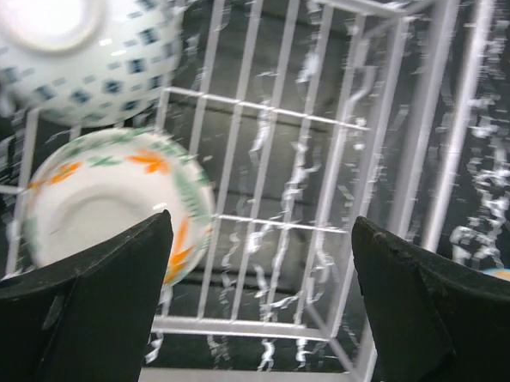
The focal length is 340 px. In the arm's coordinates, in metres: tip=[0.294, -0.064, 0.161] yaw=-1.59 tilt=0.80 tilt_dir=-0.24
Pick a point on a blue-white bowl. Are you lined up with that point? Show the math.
Blue-white bowl: pixel (81, 47)
Where the gripper would land if lowered straight down: (225, 184)
Gap right in the picture ≈ -0.083 m
Gap up in the picture ≈ 0.082 m
Picture right, in the arm's axes = (cos(yaw), sin(yaw)) = (cos(-1.59), sin(-1.59)) = (-0.019, -1.000)
Picture up, in the arm's axes = (-sin(yaw), cos(yaw)) = (1.000, -0.019)
Move = gap right × picture right + gap up × picture up = -0.083 × (-0.019, -1.000) + 0.082 × (1.000, -0.019) = (0.084, 0.081) m
Target = tip + move = (0.294, -0.064) + (0.084, 0.081) = (0.378, 0.017) m
Distance to move = √(0.084² + 0.081²) = 0.117 m
Lined up (within 0.02 m)? 0.117 ≥ 0.02, so no
